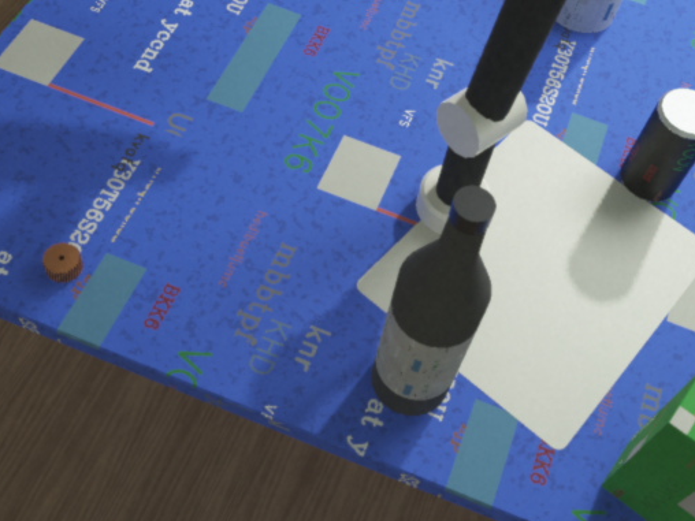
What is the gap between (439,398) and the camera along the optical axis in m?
0.846

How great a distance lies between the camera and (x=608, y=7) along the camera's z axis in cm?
110.1

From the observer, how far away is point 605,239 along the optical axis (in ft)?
3.228

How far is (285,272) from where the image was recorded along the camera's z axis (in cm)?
92.9

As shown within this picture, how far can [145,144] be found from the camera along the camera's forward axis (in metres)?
0.994

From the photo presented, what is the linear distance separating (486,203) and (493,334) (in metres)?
0.314

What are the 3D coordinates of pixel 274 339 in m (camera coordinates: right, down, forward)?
(-0.071, 0.077, 0.890)

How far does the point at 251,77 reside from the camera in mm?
1056

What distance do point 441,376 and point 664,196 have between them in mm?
384

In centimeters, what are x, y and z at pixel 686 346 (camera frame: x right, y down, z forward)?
(34.5, 8.8, 92.7)

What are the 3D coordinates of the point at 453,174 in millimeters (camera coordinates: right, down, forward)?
(105, -85, 902)

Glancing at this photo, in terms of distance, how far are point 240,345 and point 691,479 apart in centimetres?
41.9

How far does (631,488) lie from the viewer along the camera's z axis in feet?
2.657

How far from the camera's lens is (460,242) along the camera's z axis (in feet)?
2.106

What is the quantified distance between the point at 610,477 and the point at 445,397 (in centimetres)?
16.5

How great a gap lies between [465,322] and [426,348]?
0.049 metres

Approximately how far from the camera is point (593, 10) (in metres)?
1.102
